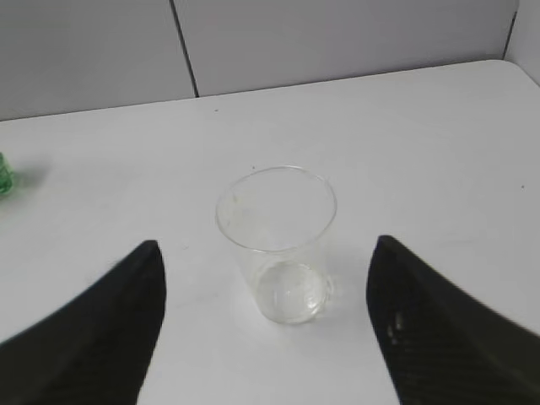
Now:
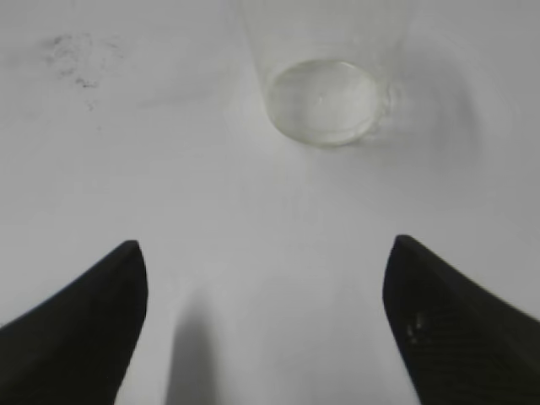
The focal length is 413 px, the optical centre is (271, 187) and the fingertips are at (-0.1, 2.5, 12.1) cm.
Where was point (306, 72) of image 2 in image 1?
[277, 273]
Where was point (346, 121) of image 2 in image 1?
[305, 305]
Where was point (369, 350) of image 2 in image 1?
out of view
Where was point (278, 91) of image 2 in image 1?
[262, 288]
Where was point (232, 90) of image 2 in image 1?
[232, 290]
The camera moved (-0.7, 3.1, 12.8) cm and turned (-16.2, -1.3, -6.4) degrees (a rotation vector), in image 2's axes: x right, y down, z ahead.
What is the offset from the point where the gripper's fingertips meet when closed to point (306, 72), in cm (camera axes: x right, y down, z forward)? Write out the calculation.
Match in image 1: (277, 273)
Lens distortion: small
Without the rotation = (277, 273) rotated by (16.2, 1.3, 6.4) degrees = (283, 156)
Disparity in y = 156 - 72 = 84 px
Pixels from centre = 156 - 187 = -31 px
Depth = (focal length · move down - pixels from centre · move ahead) / disparity = (413 · 3.1 - (-31) · 12.8) / 84 = (1280.3 - (-396.8)) / 84 = 1677.1 / 84 = 20.0 cm
Right of the camera = (x - centre x) · depth / focal length = (306 - 271) · 20.0 / 413 = 1.7 cm
Down from the camera = (y - centre y) · depth / focal length = (72 - 187) · 20.0 / 413 = -5.6 cm
Offset = (right, down, depth) - fingertips = (1.7, -5.6, 20.0) - (-0.1, 2.5, 12.1) = (1.8, -8.1, 7.9) cm
Would closing now pinch that exact spot? no
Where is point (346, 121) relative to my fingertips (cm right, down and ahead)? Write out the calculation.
Match in image 1: (305, 305)
Lens distortion: small
Without the rotation = (305, 305) rotated by (16.2, 1.3, 6.4) degrees = (306, 189)
Disparity in y = 189 - 121 = 68 px
Pixels from centre = 189 - 187 = 2 px
Depth = (focal length · move down - pixels from centre · move ahead) / disparity = (413 · 3.1 - 2 · 12.8) / 68 = (1280.3 - 25.6) / 68 = 1254.7 / 68 = 18.5 cm
Right of the camera = (x - centre x) · depth / focal length = (346 - 271) · 18.5 / 413 = 3.4 cm
Down from the camera = (y - centre y) · depth / focal length = (121 - 187) · 18.5 / 413 = -3.0 cm
Offset = (right, down, depth) - fingertips = (3.4, -3.0, 18.5) - (-0.1, 2.5, 12.1) = (3.5, -5.5, 6.4) cm
Would closing now pinch that exact spot? no
